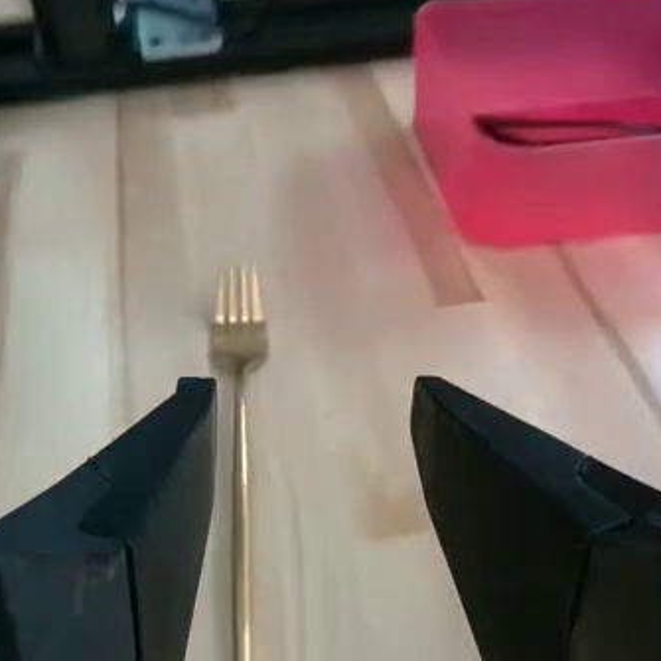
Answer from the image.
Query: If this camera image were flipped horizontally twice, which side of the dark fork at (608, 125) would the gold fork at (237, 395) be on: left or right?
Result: left
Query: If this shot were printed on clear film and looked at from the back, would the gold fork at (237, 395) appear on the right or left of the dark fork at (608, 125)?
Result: right
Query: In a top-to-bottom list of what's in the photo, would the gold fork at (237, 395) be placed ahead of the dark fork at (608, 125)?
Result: no
